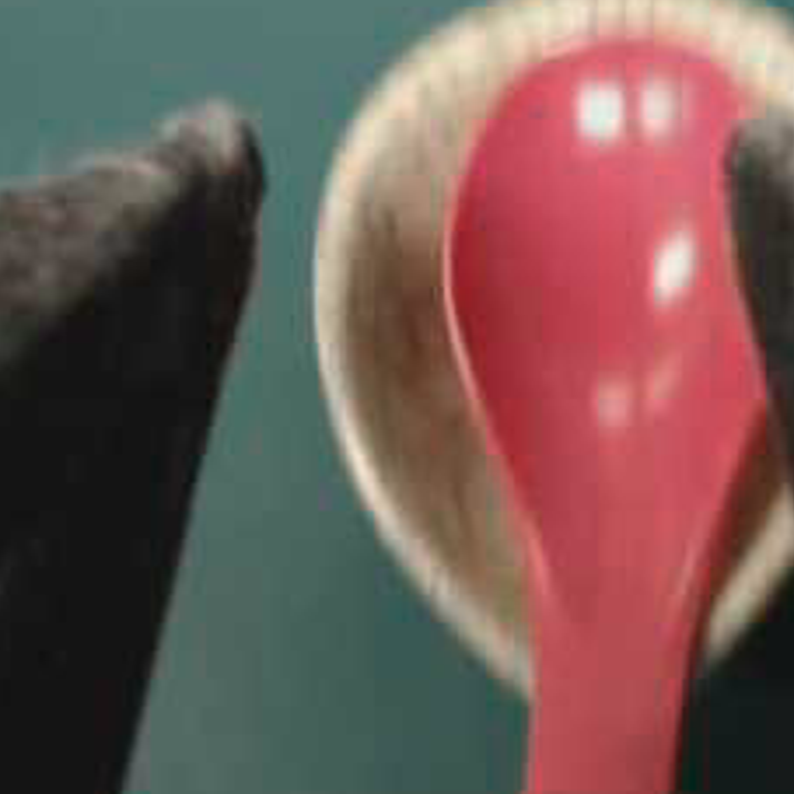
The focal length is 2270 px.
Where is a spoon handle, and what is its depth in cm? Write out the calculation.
Position in the image: (606, 673)
Endpoints: (534, 716), (681, 724)
Span in the image = sqrt((681 - 534)^2 + (724 - 716)^2) = 147 px
Real span ≈ 1.3 cm
Depth = focal length * real span / span in the image = 2270 * 1.3 / 147 = 20.1 cm
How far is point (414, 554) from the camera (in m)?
0.22
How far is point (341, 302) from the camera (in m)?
0.24
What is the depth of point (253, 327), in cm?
26.7
